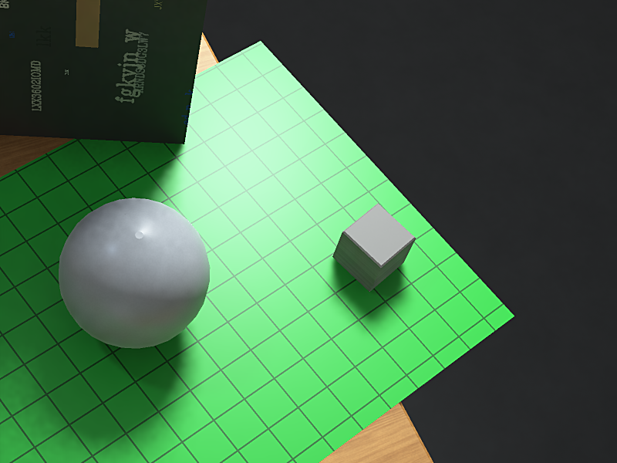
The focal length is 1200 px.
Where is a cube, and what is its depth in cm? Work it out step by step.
Position in the image: (373, 247)
Opposite edges: (348, 271), (397, 222)
Apparent size = √((397 − 348)² + (271 − 222)²) = 69 px
True size ≈ 3.4 cm
Depth = focal length × true size / apparent size = 1200 × 3.4 / 69 = 59.1 cm
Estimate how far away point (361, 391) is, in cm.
55.9
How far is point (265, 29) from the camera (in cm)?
180.3
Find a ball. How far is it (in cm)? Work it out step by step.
Position in the image: (133, 273)
Opposite edges: (59, 273), (209, 273)
Apparent size = 209 − 59 = 150 px
True size ≈ 6.5 cm
Depth = focal length × true size / apparent size = 1200 × 6.5 / 150 = 52.0 cm
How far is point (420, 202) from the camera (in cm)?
169.1
